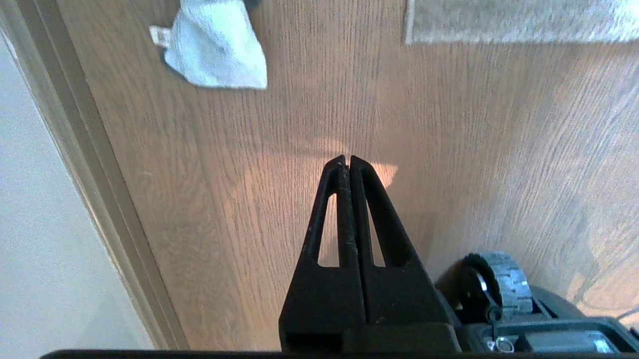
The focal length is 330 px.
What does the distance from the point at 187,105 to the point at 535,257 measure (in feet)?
2.226

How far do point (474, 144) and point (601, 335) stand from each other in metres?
0.308

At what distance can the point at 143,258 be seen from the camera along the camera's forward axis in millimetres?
528

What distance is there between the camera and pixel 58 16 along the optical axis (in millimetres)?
358

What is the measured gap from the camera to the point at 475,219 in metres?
0.573

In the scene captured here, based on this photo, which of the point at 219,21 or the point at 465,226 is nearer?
the point at 219,21

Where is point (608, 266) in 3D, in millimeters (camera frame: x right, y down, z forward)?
(596, 163, 663)

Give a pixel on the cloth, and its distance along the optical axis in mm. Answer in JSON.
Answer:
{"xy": [215, 49], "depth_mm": 345}

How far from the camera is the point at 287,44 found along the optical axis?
15.71 inches

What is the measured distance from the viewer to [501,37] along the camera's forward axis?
15.80 inches

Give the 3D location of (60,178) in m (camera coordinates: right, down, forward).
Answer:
(-0.292, -0.009, 0.368)

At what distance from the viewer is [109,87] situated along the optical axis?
40.6cm

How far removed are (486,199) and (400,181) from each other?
0.528 ft

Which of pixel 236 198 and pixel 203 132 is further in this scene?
pixel 236 198

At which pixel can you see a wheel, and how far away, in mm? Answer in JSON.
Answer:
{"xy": [499, 284], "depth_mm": 514}

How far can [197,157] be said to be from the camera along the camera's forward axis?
47.0 cm

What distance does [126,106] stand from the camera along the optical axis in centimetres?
42.1

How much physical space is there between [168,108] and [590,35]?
0.547m

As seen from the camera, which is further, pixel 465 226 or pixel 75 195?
pixel 465 226
